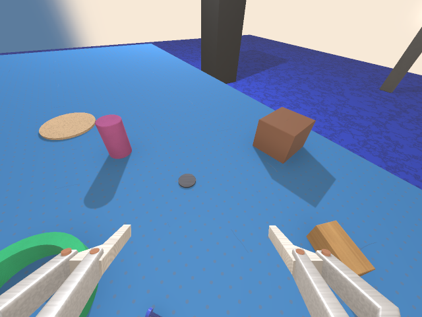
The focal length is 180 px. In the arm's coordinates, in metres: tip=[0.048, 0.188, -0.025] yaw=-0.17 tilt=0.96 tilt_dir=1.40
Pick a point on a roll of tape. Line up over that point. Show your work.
Roll of tape: at (36, 251)
Where the gripper would land if lowered straight down: (200, 262)
Gap right in the image ≈ -0.157 m
Gap up in the image ≈ 0.004 m
Image right, in the arm's axes = (cos(yaw), sin(yaw)) = (cos(-0.17), sin(-0.17)) = (0.986, -0.169)
Image up, in the arm's axes = (-sin(yaw), cos(yaw)) = (0.169, 0.986)
Move = gap right * image right + gap up * image up = -0.157 * (0.986, -0.169) + 0.004 * (0.169, 0.986) = (-0.154, 0.030) m
Target = tip + move = (0.048, 0.188) + (-0.154, 0.030) = (-0.106, 0.218) m
Distance to move = sqrt((-0.154)^2 + 0.030^2) = 0.157 m
Already lined up (within 0.02 m)? 0.157 >= 0.02, so no
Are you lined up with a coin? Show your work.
Coin: at (187, 180)
Where the gripper would land if lowered straight down: (200, 262)
Gap right in the image ≈ -0.023 m
Gap up in the image ≈ 0.106 m
Image right, in the arm's axes = (cos(yaw), sin(yaw)) = (cos(-0.17), sin(-0.17)) = (0.986, -0.169)
Image up, in the arm's axes = (-sin(yaw), cos(yaw)) = (0.169, 0.986)
Move = gap right * image right + gap up * image up = -0.023 * (0.986, -0.169) + 0.106 * (0.169, 0.986) = (-0.005, 0.108) m
Target = tip + move = (0.048, 0.188) + (-0.005, 0.108) = (0.043, 0.296) m
Distance to move = sqrt((-0.005)^2 + 0.108^2) = 0.108 m
Lined up (within 0.02 m)? 0.108 >= 0.02, so no
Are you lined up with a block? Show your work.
Block: at (340, 246)
Where the gripper would land if lowered straight down: (200, 262)
Gap right in the image ≈ 0.133 m
Gap up in the image ≈ 0.005 m
Image right, in the arm's axes = (cos(yaw), sin(yaw)) = (cos(-0.17), sin(-0.17)) = (0.986, -0.169)
Image up, in the arm's axes = (-sin(yaw), cos(yaw)) = (0.169, 0.986)
Move = gap right * image right + gap up * image up = 0.133 * (0.986, -0.169) + 0.005 * (0.169, 0.986) = (0.132, -0.018) m
Target = tip + move = (0.048, 0.188) + (0.132, -0.018) = (0.180, 0.170) m
Distance to move = sqrt(0.132^2 + (-0.018)^2) = 0.133 m
Lined up (within 0.02 m)? 0.133 >= 0.02, so no
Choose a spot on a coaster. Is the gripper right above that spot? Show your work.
Coaster: at (67, 126)
Where the gripper would land if lowered straight down: (200, 262)
Gap right in the image ≈ -0.264 m
Gap up in the image ≈ 0.235 m
Image right, in the arm's axes = (cos(yaw), sin(yaw)) = (cos(-0.17), sin(-0.17)) = (0.986, -0.169)
Image up, in the arm's axes = (-sin(yaw), cos(yaw)) = (0.169, 0.986)
Move = gap right * image right + gap up * image up = -0.264 * (0.986, -0.169) + 0.235 * (0.169, 0.986) = (-0.221, 0.276) m
Target = tip + move = (0.048, 0.188) + (-0.221, 0.276) = (-0.173, 0.464) m
Distance to move = sqrt((-0.221)^2 + 0.276^2) = 0.354 m
Lined up (within 0.02 m)? 0.354 >= 0.02, so no
